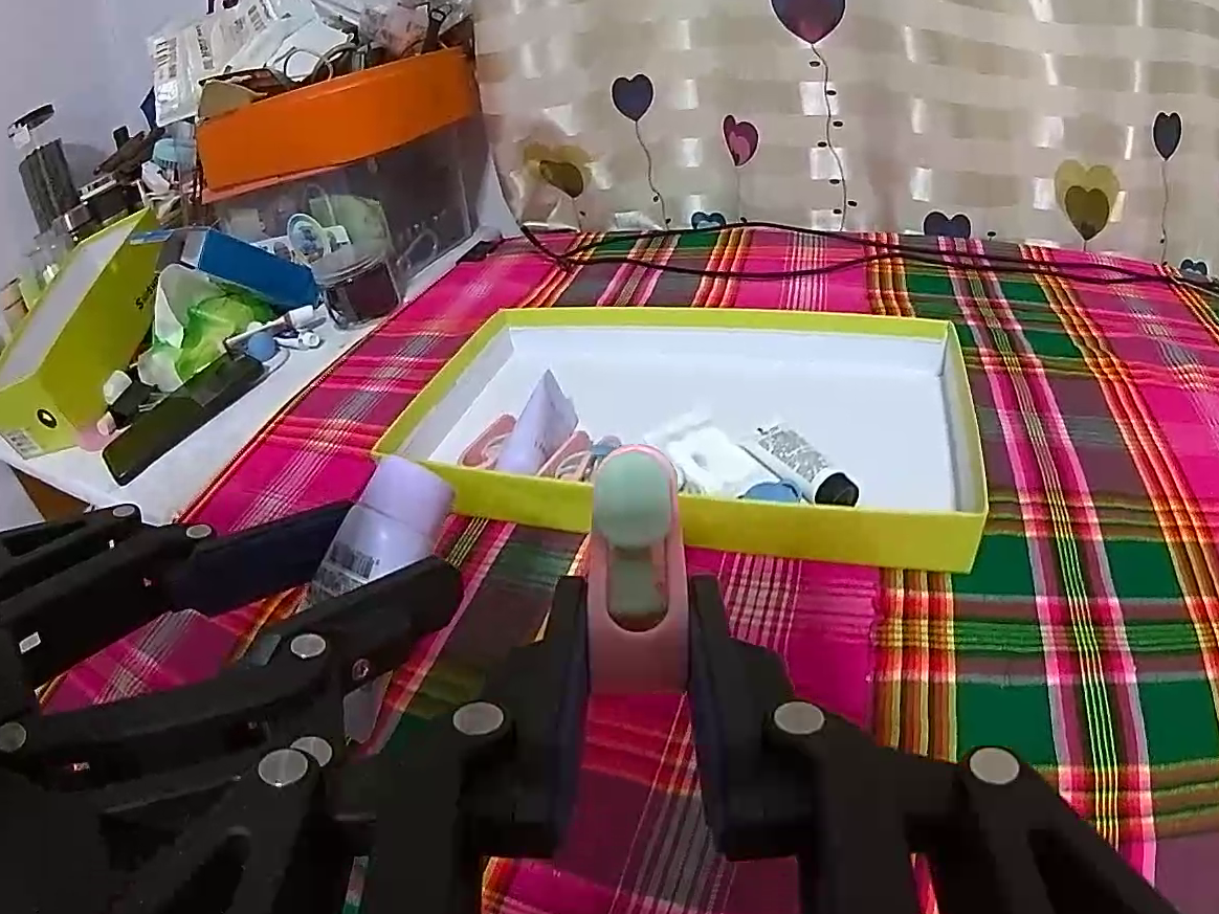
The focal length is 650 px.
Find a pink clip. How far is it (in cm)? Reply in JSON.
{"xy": [641, 656], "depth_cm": 10.6}
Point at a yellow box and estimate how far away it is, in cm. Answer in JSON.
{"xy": [856, 349], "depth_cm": 35.2}
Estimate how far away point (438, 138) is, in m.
0.599
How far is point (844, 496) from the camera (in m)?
0.259
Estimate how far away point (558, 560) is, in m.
0.277
